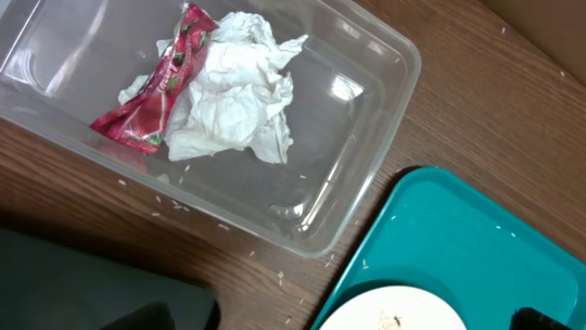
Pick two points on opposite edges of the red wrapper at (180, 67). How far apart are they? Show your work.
Real size ≈ 12.9 cm
Edges: (119, 143), (216, 25)
Size in the image = sqrt((216 - 119)^2 + (143 - 25)^2) = 153 px
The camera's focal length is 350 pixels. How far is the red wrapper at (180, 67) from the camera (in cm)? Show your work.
Distance = focal length * real size / size in the image = 350 * 12.9 / 153 = 29.5 cm
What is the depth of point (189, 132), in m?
0.300
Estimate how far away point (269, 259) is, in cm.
35.5
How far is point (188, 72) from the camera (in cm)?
27.8
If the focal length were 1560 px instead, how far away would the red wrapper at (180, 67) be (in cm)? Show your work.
Distance = focal length * real size / size in the image = 1560 * 12.9 / 153 = 131.5 cm
